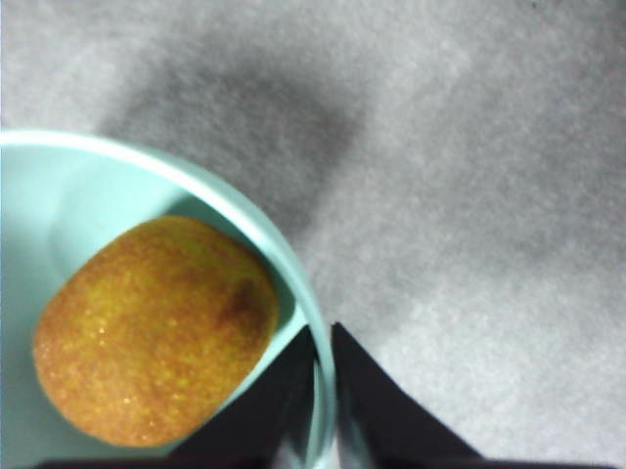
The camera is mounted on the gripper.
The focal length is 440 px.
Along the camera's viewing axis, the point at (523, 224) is 0.14 metres out.
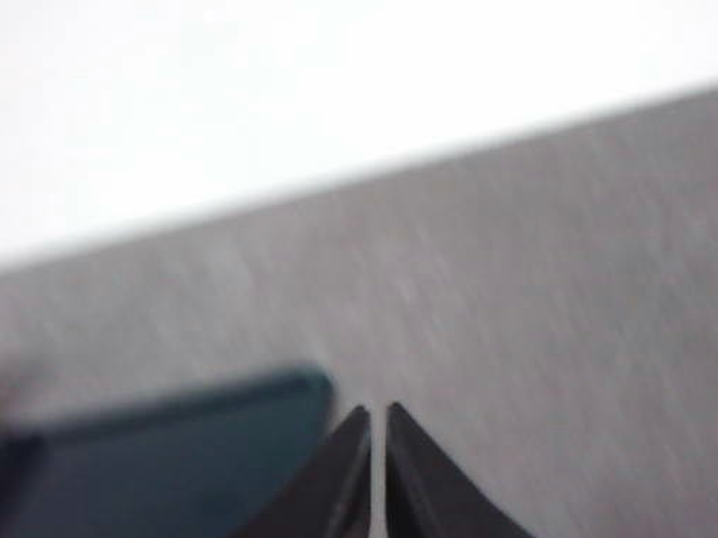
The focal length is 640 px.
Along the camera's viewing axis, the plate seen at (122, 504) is 0.36 metres out.
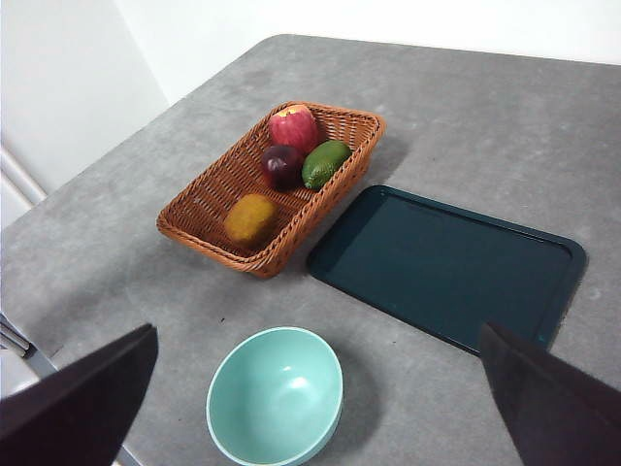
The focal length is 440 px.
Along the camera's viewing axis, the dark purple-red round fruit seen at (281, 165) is 0.58 metres out.
